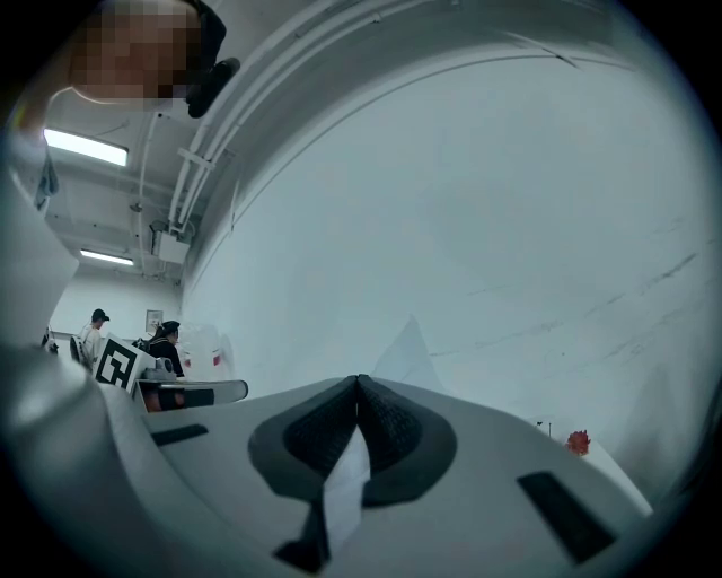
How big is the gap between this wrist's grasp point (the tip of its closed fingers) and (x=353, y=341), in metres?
0.359

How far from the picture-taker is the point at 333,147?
64.3 cm

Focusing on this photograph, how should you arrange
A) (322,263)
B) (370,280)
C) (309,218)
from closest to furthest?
(370,280) → (322,263) → (309,218)

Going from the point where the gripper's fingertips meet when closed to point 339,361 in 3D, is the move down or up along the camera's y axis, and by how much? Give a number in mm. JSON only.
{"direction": "down", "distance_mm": 151}

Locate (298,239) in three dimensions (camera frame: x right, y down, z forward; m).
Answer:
(-0.240, -0.210, 0.652)

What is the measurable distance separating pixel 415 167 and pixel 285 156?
0.918 metres

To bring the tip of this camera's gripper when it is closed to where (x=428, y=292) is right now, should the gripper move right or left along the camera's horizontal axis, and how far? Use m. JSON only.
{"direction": "right", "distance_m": 0.168}

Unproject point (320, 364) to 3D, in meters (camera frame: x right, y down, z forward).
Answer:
(-0.115, 0.228, 0.505)

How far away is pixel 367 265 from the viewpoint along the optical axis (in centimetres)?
46.6

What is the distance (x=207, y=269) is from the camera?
1577 millimetres

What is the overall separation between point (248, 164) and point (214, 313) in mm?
1638

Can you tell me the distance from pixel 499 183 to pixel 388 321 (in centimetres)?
44.3

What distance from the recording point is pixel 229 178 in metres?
1.697

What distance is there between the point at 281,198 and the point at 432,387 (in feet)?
3.376

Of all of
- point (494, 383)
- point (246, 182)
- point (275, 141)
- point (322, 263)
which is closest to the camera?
point (494, 383)

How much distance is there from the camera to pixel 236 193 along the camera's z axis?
1276 mm

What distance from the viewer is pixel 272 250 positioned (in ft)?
2.476

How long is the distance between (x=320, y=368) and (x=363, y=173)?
0.670 metres

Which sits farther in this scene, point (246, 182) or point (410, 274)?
point (246, 182)

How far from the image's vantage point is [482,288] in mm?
309

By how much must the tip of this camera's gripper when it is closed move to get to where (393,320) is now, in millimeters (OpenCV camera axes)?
(93, 16, 299)

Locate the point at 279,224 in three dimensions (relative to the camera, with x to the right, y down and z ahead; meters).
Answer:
(-0.386, -0.333, 0.761)

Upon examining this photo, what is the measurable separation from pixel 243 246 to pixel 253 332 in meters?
0.599

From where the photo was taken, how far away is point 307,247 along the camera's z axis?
614 millimetres

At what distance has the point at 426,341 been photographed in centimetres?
35.6

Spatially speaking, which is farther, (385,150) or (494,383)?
(385,150)

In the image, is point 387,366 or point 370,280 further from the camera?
point 370,280
